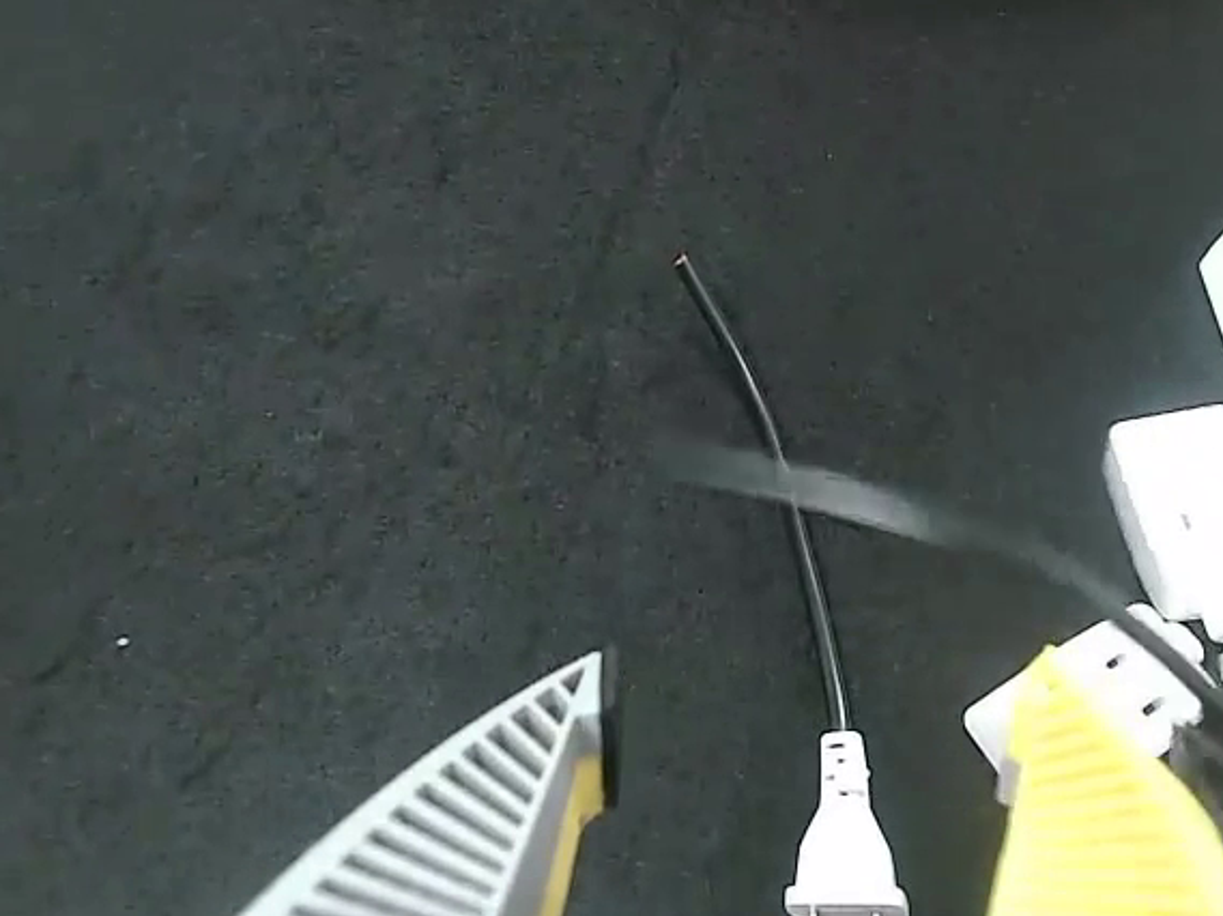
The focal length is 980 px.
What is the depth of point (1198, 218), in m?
0.286
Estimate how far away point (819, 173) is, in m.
0.281
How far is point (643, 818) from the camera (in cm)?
21.3
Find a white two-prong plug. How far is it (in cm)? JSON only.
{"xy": [843, 882], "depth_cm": 19.7}
